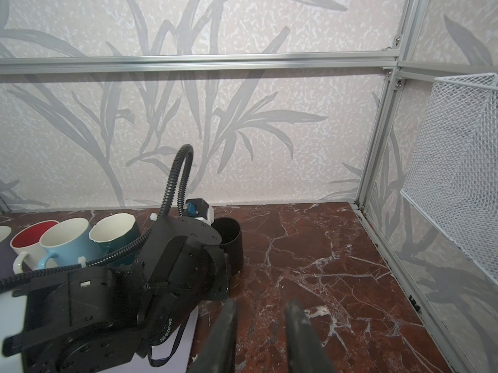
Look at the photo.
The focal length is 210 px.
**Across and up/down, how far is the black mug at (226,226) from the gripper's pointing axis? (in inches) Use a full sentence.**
The gripper should go 2.8 inches to the left and 8.0 inches down.

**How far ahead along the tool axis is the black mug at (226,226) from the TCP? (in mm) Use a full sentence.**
The approach-axis offset between the TCP and the black mug at (226,226) is 335 millimeters.

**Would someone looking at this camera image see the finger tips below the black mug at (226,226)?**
Yes.

